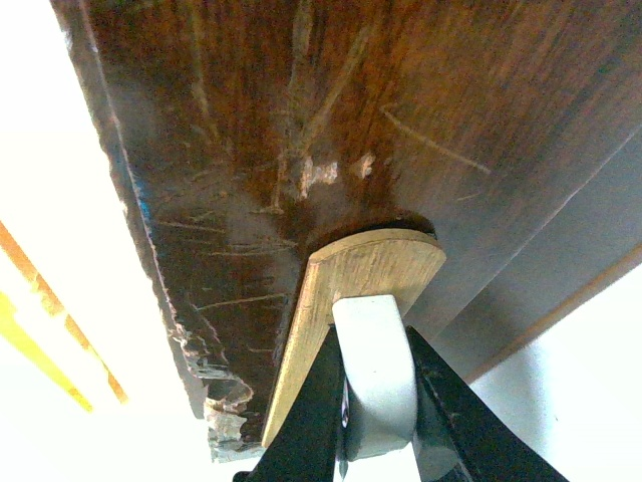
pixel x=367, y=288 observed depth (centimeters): 8.5
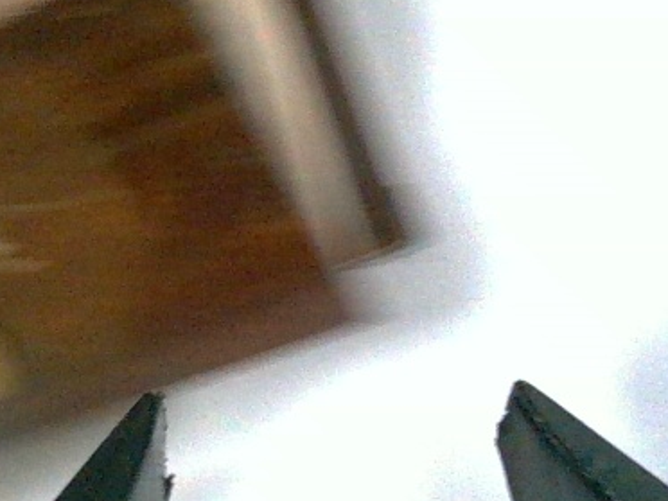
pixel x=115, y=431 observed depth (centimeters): 8.9
